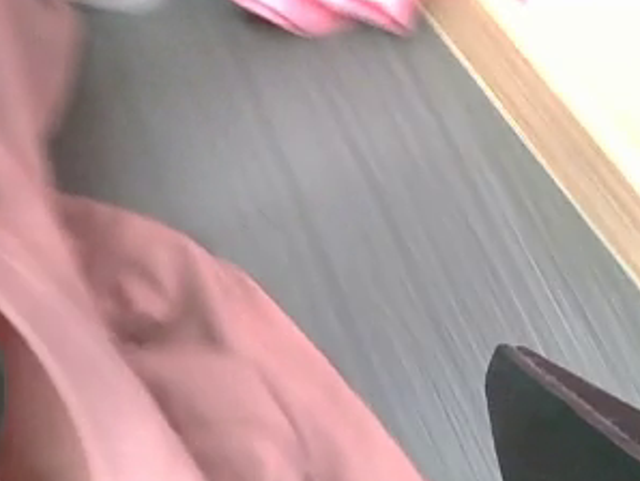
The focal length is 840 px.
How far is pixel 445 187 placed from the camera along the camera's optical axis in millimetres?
447

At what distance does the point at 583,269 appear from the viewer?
1.408ft

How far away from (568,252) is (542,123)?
6.6cm

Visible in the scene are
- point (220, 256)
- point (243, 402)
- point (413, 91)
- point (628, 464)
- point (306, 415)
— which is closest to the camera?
point (628, 464)

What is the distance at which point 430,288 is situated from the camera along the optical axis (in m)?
0.42

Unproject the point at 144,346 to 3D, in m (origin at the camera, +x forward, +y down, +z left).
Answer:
(0.379, 0.049, 0.080)

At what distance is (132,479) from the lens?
10.82 inches

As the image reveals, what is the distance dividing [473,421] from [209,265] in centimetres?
14.8

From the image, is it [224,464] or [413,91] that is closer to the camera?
[224,464]

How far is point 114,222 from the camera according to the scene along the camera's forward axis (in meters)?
0.42

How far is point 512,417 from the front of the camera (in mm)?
139

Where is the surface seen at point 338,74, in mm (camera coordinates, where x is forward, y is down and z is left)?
(474, -92, -9)

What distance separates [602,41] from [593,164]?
0.335ft

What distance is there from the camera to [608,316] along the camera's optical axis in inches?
16.51

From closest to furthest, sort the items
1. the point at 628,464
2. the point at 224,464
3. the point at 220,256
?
1. the point at 628,464
2. the point at 224,464
3. the point at 220,256

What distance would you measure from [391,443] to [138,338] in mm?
127

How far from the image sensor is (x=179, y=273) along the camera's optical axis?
1.351 feet

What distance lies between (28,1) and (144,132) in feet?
0.32

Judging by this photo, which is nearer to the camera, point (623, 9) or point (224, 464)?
point (224, 464)

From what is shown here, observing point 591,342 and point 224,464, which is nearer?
point 224,464

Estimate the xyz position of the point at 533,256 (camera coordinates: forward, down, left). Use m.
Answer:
(0.431, 0.008, -0.107)

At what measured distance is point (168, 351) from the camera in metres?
0.37

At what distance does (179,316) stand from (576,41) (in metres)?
0.27
